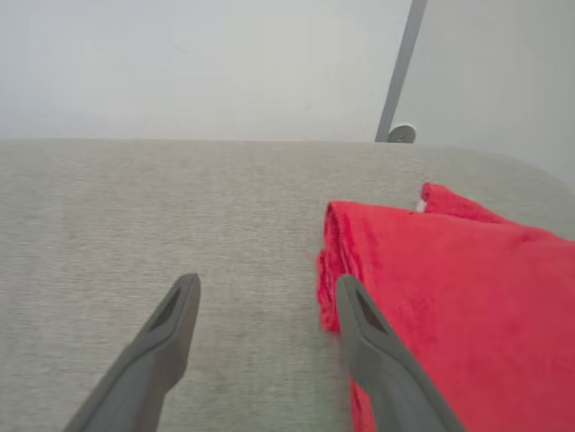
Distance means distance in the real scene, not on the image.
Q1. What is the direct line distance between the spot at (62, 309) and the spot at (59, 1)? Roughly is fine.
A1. The 3D distance between the spot at (62, 309) and the spot at (59, 1) comes to 36 centimetres.

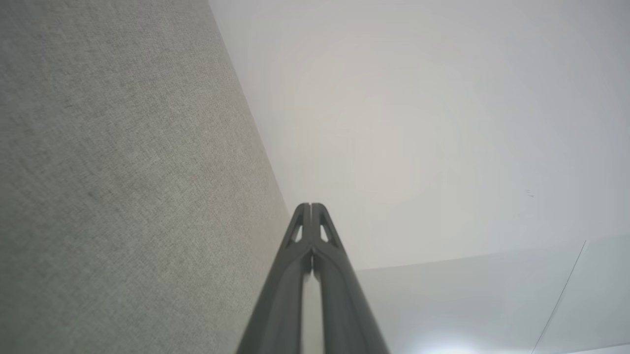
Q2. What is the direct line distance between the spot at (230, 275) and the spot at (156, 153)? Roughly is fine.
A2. The 3D distance between the spot at (230, 275) and the spot at (156, 153) comes to 14 centimetres.

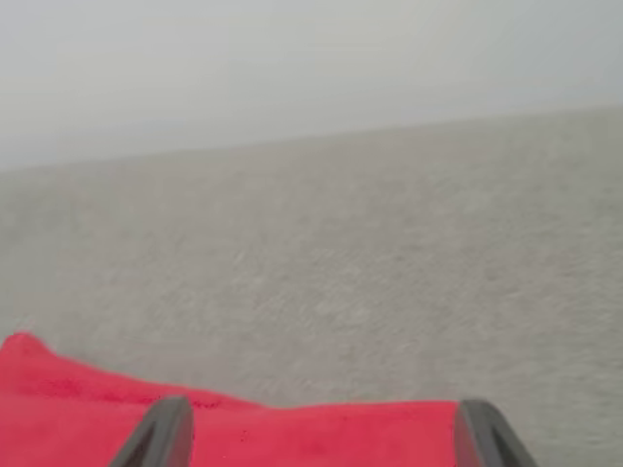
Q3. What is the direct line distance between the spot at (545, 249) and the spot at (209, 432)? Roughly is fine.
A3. The 3D distance between the spot at (545, 249) and the spot at (209, 432) comes to 15 centimetres.

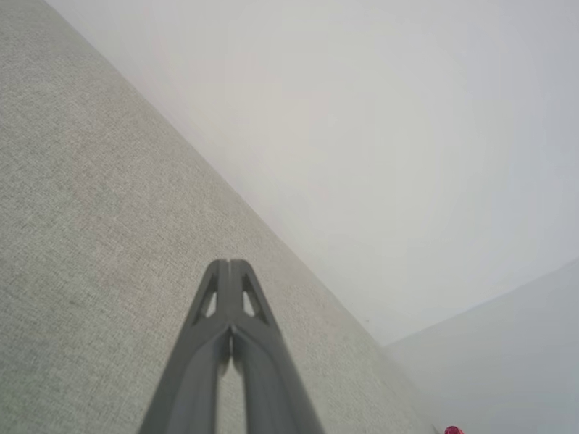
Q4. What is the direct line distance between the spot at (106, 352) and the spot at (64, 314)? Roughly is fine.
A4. The 3D distance between the spot at (106, 352) and the spot at (64, 314) comes to 3 centimetres.

